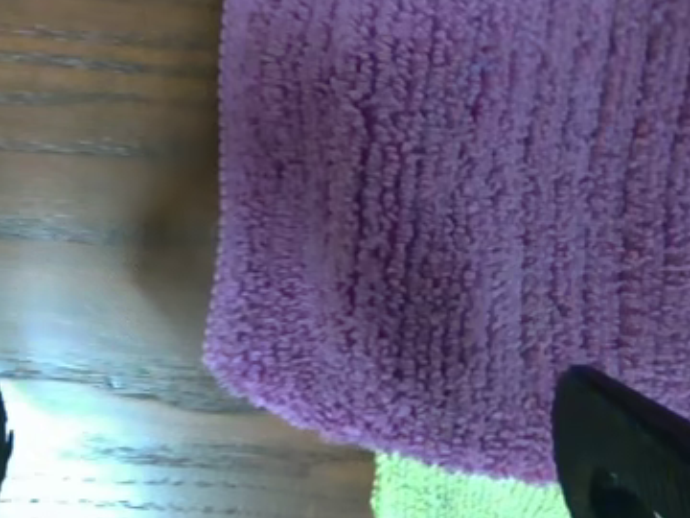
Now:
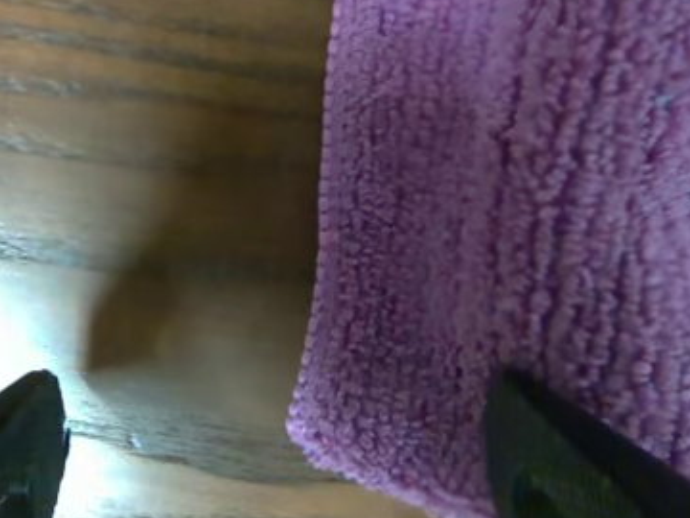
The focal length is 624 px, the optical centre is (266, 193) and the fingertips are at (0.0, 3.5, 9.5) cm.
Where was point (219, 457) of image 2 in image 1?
[183, 393]
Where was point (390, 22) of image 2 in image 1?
[256, 22]
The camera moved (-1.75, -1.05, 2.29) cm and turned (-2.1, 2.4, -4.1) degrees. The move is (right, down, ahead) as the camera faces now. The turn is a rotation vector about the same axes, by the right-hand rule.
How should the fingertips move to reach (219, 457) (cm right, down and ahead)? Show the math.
Match in image 1: (183, 393)
Lens distortion: small
Corrected for the turn = (183, 393) rotated by (2.1, -2.4, 4.1) degrees = (144, 362)
Disparity in y = 362 - 457 = -95 px
Pixels from centre = 362 - 193 = 169 px
Depth = (focal length * move down - pixels from centre * move ahead) / disparity = (624 * (-1.05) - 169 * 2.29) / (-95) = (-655.2 - 387.01) / (-95) = -1042.21 / (-95) = 11.0 cm
Right of the camera = (x - centre x) * depth / focal length = (219 - 266) * 11.0 / 624 = -0.8 cm
Down from the camera = (y - centre y) * depth / focal length = (457 - 193) * 11.0 / 624 = 4.7 cm
From the fingertips = (right, down, depth) - fingertips = (-0.8, 4.7, 11.0) - (0.0, 3.5, 9.5) = (-0.8, 1.2, 1.5) cm
Between the fingers? maybe
